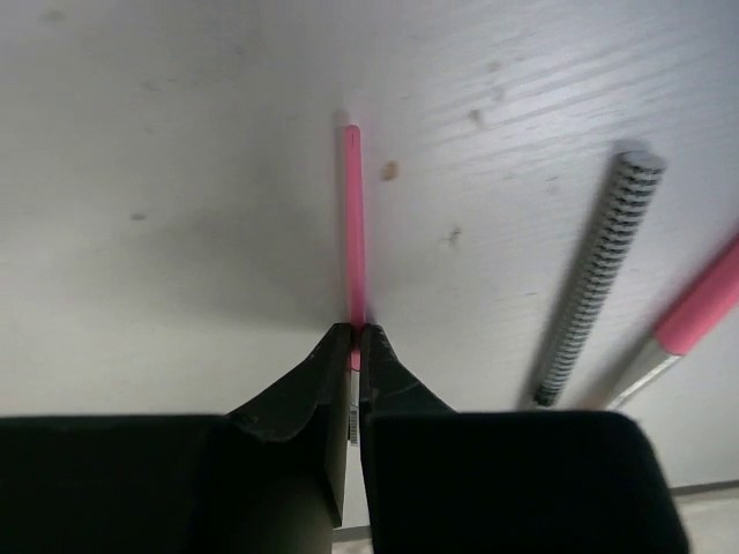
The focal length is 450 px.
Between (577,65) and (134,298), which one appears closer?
(577,65)

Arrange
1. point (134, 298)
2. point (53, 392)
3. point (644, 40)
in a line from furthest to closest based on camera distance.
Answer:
point (53, 392) → point (134, 298) → point (644, 40)

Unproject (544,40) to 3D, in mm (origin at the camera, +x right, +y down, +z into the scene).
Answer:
(36, -50, 93)

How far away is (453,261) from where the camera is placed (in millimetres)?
131

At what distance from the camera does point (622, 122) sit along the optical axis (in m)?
0.104

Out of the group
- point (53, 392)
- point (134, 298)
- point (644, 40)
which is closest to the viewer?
point (644, 40)

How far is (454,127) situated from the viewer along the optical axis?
10.5cm

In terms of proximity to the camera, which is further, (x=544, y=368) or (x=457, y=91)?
(x=544, y=368)

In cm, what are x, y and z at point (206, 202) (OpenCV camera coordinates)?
(-4.4, -2.1, 12.0)

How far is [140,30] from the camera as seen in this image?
9.3cm

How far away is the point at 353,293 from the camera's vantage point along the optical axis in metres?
0.138

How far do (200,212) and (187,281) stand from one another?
26 mm

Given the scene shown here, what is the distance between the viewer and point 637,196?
111 mm

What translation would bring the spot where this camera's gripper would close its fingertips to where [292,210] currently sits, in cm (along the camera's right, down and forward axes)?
(-1.6, -3.6, -2.9)

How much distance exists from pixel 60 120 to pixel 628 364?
0.613 ft

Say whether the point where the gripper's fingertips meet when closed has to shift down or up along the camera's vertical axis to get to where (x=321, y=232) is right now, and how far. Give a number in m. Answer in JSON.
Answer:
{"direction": "up", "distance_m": 0.030}

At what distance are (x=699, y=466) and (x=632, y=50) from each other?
20.1 cm

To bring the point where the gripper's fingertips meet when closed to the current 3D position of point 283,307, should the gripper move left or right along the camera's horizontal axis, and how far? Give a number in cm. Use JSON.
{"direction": "left", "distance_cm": 2.3}

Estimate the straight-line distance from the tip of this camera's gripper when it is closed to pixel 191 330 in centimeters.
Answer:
5.6

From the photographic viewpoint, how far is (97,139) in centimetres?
10.8

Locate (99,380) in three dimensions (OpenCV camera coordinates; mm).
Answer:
(-104, 37, 171)

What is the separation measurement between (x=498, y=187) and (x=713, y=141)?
5.1cm

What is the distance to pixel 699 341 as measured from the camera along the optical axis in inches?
5.99

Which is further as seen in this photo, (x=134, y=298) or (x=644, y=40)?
(x=134, y=298)

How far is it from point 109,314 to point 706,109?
0.578ft

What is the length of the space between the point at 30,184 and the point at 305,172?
7.2cm

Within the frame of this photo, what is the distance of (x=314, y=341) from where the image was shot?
0.508ft
